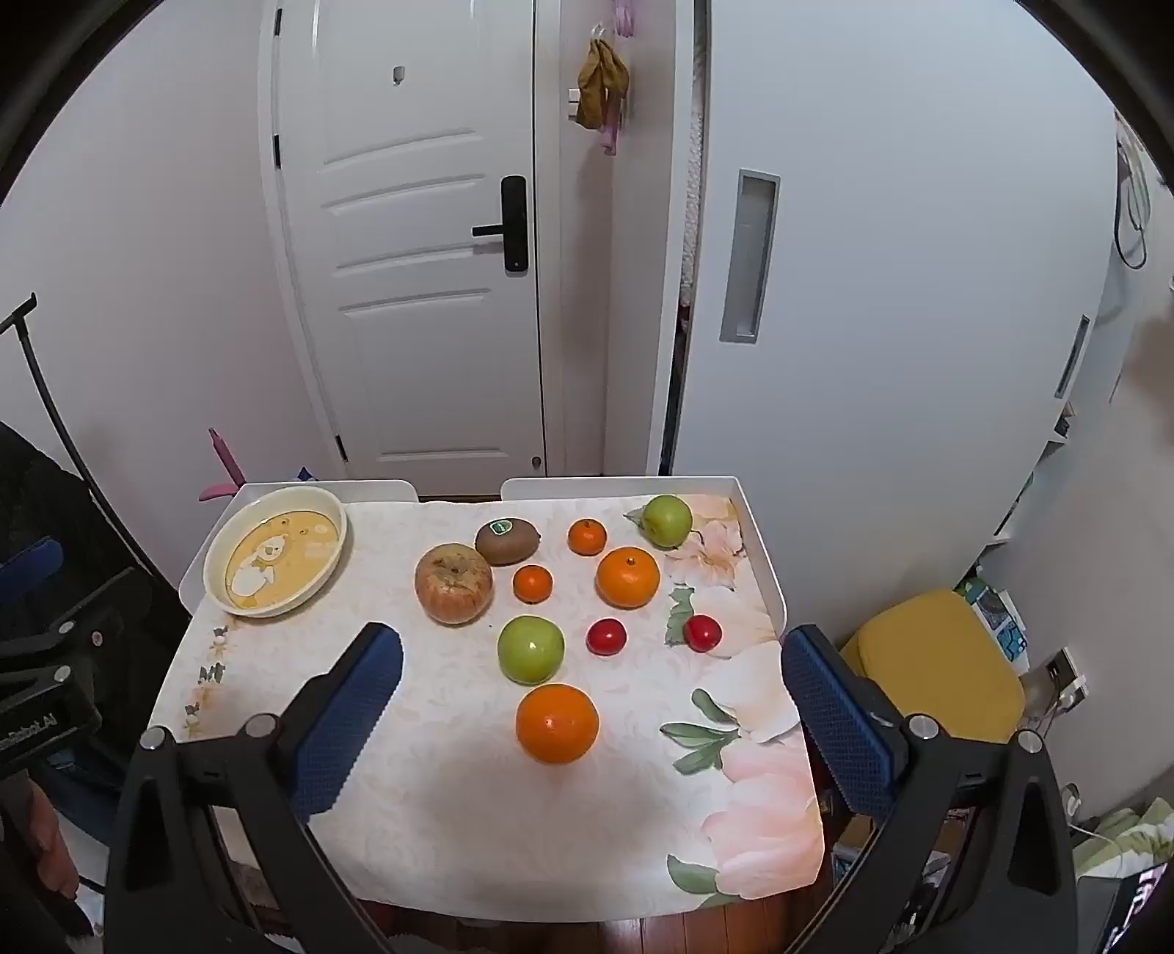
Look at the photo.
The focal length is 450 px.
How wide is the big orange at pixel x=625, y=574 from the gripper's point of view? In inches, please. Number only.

2.3

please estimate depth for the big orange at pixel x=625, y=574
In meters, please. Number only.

0.395

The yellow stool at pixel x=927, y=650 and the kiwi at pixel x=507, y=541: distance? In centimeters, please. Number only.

83.1

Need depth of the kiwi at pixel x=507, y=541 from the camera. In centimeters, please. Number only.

43.4

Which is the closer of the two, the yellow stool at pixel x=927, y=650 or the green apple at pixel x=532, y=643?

green apple

